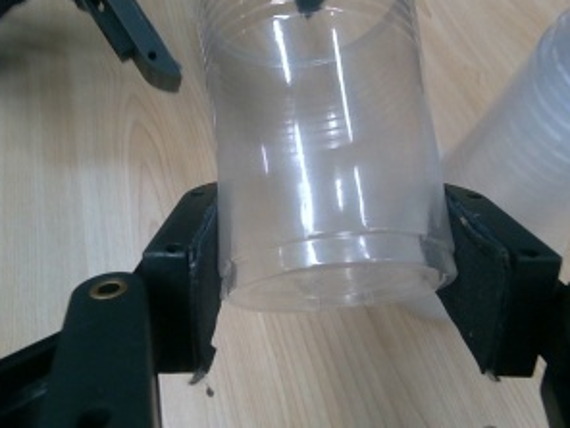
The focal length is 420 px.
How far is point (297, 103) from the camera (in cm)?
7.8
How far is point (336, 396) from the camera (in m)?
0.24
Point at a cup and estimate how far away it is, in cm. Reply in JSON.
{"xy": [336, 234], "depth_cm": 7.3}
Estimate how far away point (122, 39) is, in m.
0.15
